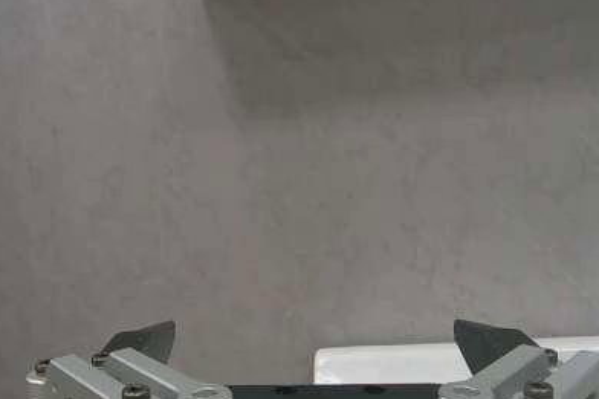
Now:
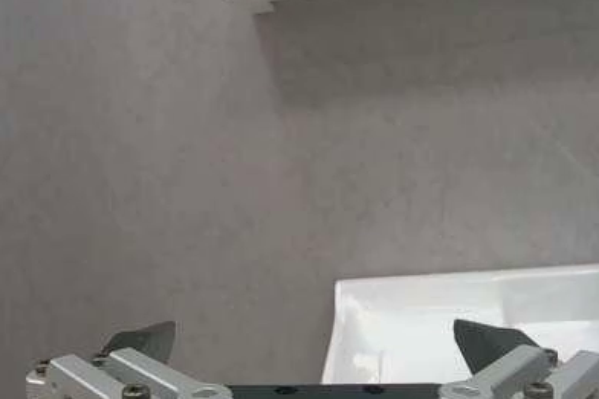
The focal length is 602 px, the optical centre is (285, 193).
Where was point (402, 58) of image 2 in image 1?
[406, 49]
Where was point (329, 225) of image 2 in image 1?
[307, 275]
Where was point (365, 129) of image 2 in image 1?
[356, 146]
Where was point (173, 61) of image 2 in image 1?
[96, 55]
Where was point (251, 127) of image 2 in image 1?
[201, 144]
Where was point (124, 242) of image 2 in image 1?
[41, 293]
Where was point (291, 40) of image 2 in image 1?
[252, 25]
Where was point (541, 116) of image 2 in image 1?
out of view
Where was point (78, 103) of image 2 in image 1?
out of view
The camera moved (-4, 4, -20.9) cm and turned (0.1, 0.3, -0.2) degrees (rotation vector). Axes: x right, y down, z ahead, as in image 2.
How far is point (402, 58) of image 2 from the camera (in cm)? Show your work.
In image 1: (406, 49)
Lens distortion: small
With the camera's turn undone = (406, 49) rotated by (-0.1, -0.3, 0.2) degrees = (403, 51)
Shift in y = 51 − 58 = -7 px, too small to triangulate
Depth ≈ 75.1 cm
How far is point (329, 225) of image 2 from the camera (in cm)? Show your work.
In image 1: (307, 275)
Lens distortion: small
With the camera's turn undone = (307, 275) rotated by (-0.1, -0.3, 0.2) degrees = (304, 276)
Shift in y = 276 − 225 = 51 px
Pixels from centre = 276 − 193 = 83 px
Depth = (focal length × move down − pixels from centre × move ahead) / shift = (602 × 4 − 83 × (-20.9)) / 51 = (2408 − (-1734.7)) / 51 = 4142.7 / 51 = 81.2 cm
